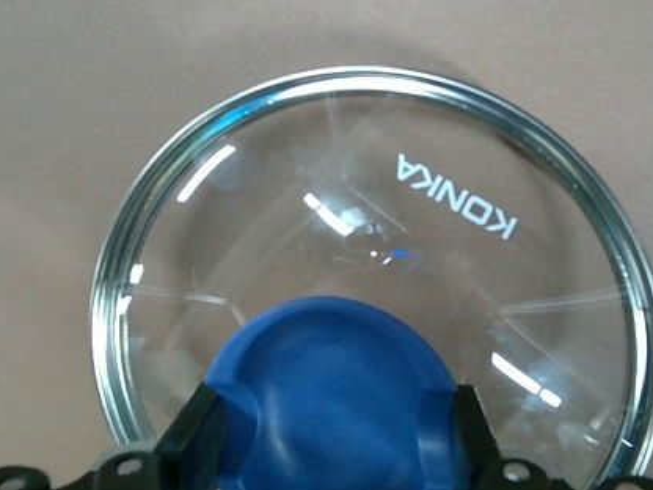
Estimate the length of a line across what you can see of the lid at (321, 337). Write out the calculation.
Real size ≈ 16.0 cm
Opposite edges: (113, 433), (615, 202)
Apparent size = √((615 - 113)² + (433 - 202)²) = 553 px
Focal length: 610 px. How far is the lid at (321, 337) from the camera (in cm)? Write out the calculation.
Depth = focal length · real size / apparent size = 610 · 16.0 / 553 = 17.6 cm
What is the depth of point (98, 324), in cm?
17.6
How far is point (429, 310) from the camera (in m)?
0.196
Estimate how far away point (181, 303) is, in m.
0.206
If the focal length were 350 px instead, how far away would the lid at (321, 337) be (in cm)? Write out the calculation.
Depth = focal length · real size / apparent size = 350 · 16.0 / 553 = 10.1 cm
